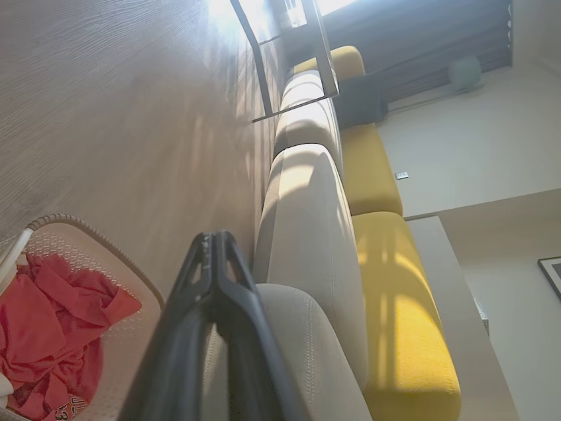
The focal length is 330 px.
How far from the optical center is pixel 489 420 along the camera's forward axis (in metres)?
1.31

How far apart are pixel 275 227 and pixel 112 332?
86.2 centimetres

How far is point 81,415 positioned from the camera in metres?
0.44

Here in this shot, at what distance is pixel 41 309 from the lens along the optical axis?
1.263 ft

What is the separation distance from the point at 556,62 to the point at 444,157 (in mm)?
1683

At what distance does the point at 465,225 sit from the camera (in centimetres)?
264.3

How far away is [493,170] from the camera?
2702 millimetres

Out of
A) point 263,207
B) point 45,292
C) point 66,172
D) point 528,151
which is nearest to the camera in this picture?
point 45,292

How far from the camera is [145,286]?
50.4 cm

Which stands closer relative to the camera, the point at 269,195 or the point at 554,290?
the point at 269,195

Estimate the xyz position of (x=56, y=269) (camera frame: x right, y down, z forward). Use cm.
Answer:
(-32.1, 8.6, 42.2)

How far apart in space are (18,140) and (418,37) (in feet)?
12.38

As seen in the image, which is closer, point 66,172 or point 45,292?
point 45,292

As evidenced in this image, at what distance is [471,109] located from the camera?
3.42 metres

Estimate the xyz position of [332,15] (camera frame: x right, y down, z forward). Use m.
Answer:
(0.513, -1.938, 3.267)

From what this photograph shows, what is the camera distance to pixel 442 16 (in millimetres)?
3282

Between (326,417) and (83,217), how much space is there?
1.904 feet

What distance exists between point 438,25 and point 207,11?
280.0cm

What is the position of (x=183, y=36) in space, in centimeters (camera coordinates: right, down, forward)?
(-35.5, -64.9, 113.7)

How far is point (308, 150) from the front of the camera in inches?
67.76

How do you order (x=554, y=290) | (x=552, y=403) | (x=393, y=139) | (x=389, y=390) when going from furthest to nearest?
1. (x=393, y=139)
2. (x=554, y=290)
3. (x=552, y=403)
4. (x=389, y=390)

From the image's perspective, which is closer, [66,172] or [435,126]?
[66,172]

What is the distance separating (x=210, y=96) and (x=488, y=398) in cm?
160.0
